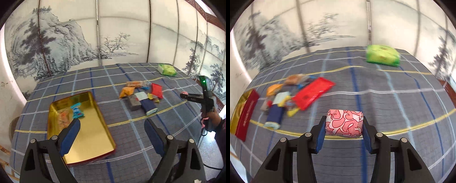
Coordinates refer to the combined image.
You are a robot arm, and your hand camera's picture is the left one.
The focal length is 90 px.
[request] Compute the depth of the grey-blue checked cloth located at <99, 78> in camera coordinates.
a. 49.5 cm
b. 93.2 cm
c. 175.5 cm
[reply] a
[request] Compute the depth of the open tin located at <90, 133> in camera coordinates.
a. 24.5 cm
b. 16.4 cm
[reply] a
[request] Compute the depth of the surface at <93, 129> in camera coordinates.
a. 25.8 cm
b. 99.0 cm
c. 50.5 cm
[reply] a
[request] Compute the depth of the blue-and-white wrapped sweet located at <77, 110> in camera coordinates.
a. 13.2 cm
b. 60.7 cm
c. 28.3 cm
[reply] c
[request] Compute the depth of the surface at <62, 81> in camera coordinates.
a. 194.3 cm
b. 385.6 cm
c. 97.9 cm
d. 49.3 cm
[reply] d
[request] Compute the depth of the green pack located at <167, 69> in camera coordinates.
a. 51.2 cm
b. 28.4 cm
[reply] a
